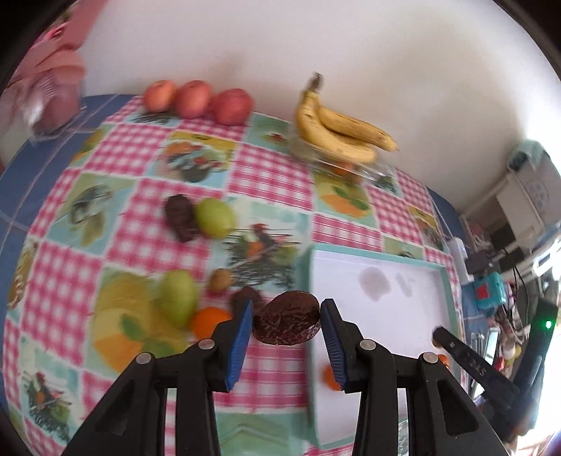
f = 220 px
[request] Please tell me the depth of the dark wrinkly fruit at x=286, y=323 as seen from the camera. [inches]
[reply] 4.3
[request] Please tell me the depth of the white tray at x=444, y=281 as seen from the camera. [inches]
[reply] 12.3
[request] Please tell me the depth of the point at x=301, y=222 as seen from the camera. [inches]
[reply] 11.0
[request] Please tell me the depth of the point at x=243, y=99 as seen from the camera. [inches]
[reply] 11.9
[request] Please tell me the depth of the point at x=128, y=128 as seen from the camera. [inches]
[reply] 10.1
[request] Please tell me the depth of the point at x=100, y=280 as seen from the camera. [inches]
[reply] 6.4
